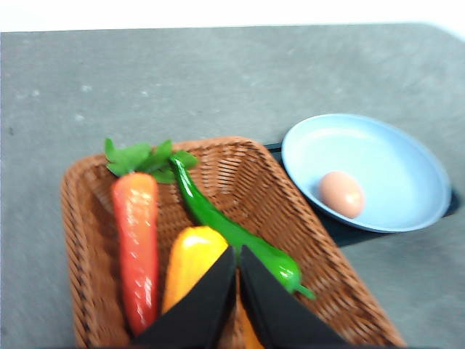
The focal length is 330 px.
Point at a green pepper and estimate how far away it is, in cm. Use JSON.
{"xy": [278, 262], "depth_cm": 27.7}
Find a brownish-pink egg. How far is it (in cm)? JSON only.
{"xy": [341, 193], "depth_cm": 36.5}
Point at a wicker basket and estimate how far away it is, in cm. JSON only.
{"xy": [237, 174], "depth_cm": 36.3}
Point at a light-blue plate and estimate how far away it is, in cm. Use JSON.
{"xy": [402, 178], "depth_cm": 44.2}
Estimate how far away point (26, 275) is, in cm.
28.2
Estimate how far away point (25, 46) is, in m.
0.547
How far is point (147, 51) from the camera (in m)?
0.598
